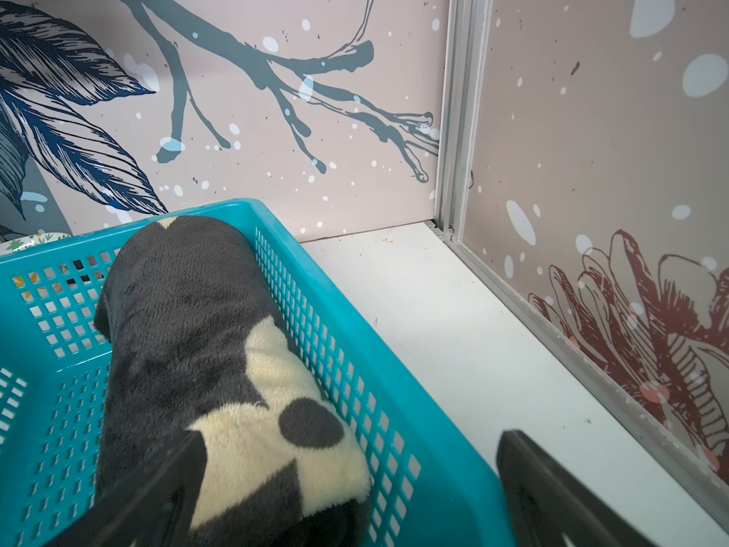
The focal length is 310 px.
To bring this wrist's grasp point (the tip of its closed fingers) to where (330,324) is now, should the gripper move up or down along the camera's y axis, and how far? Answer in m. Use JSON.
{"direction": "up", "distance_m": 0.025}

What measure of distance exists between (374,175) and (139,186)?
0.347 metres

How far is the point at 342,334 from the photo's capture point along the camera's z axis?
15.1 cm

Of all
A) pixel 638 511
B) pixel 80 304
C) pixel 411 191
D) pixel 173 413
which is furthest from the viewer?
pixel 411 191

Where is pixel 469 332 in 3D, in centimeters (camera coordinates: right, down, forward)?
(10.4, 5.4, 31.5)

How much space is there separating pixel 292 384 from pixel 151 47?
43.1 cm

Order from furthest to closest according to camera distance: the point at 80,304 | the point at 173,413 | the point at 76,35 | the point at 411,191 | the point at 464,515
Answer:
the point at 411,191, the point at 76,35, the point at 80,304, the point at 173,413, the point at 464,515

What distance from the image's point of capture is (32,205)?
382mm

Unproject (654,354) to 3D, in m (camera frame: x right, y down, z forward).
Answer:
(0.244, 0.064, 0.275)

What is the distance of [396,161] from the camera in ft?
1.647

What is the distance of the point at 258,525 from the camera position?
10.3 centimetres

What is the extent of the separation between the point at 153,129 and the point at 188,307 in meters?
0.333

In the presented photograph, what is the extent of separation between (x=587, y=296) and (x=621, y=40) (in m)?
0.208

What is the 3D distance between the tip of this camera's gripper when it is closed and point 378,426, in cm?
3.8

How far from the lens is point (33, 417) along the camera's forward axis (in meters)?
0.237

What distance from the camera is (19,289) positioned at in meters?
0.250

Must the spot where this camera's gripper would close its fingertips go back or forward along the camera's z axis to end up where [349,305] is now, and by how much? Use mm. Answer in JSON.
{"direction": "forward", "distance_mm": 69}

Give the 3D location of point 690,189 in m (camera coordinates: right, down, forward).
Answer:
(0.233, -0.056, 0.235)

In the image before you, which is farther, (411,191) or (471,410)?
(411,191)

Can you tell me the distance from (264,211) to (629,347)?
35.4 centimetres

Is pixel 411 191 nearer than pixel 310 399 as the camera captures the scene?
No

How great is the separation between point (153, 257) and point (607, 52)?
40.7cm

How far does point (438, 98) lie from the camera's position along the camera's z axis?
47.6 cm

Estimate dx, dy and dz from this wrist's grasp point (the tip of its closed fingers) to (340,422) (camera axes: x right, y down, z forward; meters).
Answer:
(-0.006, 0.013, 0.045)

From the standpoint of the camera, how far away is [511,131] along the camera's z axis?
1.264 ft

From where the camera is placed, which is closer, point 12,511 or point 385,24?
point 12,511

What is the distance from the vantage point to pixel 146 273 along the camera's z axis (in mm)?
216
